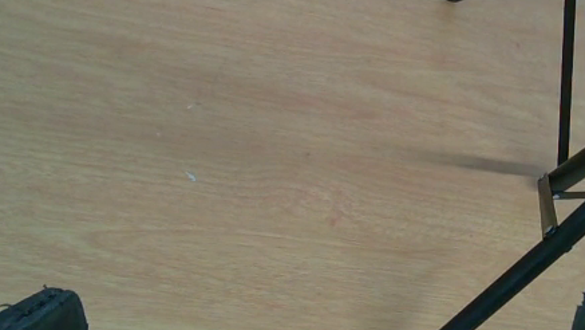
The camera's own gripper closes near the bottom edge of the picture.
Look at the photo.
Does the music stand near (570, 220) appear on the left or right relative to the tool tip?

I'm going with right.

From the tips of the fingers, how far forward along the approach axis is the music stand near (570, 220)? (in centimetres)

Approximately 16.2 centimetres.

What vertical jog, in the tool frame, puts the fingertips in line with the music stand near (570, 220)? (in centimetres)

Shift 9.1 centimetres down.

